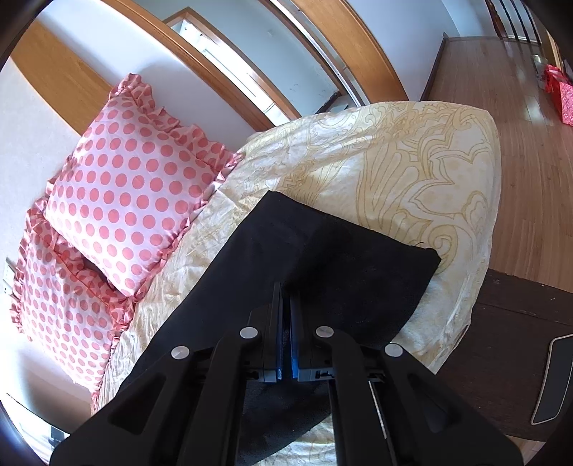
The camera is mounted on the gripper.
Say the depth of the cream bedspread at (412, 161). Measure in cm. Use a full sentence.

The z-distance from the camera to the cream bedspread at (412, 161) is 14.6 cm.

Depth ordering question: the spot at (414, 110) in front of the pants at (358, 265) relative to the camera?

nope

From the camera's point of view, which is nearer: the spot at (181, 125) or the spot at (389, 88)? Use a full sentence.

Checking the spot at (181, 125) against the spot at (389, 88), the one with less depth is the spot at (181, 125).

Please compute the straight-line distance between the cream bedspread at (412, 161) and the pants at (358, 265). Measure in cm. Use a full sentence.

From the cream bedspread at (412, 161) to the pants at (358, 265) it is 9.7 cm.

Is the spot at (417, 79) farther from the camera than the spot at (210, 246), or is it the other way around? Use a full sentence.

Between the spot at (210, 246) and the spot at (417, 79), the one that lies farther from the camera is the spot at (417, 79).

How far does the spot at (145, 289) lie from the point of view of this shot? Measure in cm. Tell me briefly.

The depth of the spot at (145, 289) is 39.9 cm.

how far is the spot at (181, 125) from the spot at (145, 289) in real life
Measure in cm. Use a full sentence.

A string stretched from the spot at (145, 289) to the spot at (181, 125) would measure 41.9 cm.

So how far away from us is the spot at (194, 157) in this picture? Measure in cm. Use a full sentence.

As far as I can tell, the spot at (194, 157) is 43.5 cm from the camera.

